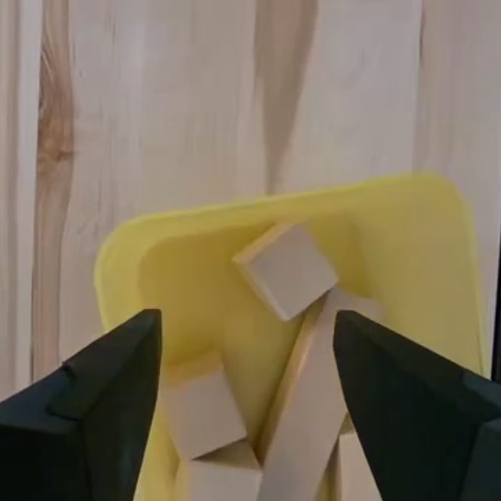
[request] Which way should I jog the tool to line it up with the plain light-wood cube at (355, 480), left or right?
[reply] Right
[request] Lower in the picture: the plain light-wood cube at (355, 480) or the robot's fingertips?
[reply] The plain light-wood cube at (355, 480)
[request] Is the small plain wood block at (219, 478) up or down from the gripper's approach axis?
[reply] Down
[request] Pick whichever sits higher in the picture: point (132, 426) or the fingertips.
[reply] The fingertips
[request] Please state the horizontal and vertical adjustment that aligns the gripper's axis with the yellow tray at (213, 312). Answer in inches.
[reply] 0.4 in left and 1.5 in down
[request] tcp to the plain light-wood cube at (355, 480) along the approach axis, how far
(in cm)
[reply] 5.8 cm
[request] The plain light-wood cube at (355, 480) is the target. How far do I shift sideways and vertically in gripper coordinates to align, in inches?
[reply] 2.1 in right and 4.3 in down
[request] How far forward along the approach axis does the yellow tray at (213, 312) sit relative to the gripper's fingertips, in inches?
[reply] 3.4 in
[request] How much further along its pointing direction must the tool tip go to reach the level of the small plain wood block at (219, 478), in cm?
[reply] 4.0 cm
